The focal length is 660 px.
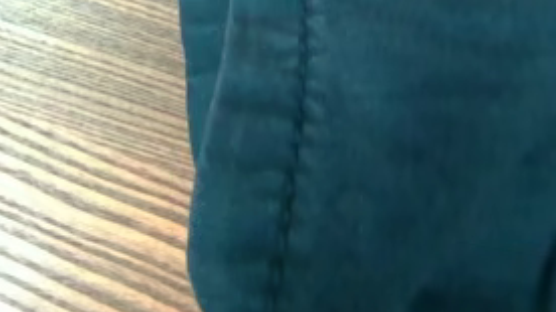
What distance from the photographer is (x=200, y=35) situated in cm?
21.1

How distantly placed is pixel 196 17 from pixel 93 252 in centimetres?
8.8

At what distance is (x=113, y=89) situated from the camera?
22.0 centimetres

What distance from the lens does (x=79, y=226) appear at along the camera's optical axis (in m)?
0.227

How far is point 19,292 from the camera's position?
23.0 centimetres

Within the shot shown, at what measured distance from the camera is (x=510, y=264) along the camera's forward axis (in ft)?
0.697

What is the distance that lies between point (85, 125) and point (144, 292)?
0.061 m

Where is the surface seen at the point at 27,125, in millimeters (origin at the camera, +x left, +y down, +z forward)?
(83, -10, 220)

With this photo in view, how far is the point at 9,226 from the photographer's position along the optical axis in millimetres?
226

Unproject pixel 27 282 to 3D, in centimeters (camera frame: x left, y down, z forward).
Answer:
(8.5, 4.2, 22.9)

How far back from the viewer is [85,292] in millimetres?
231

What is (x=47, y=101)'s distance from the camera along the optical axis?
0.719 ft

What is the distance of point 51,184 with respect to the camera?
224mm

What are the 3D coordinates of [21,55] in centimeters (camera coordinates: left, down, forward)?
(8.5, -3.4, 21.6)
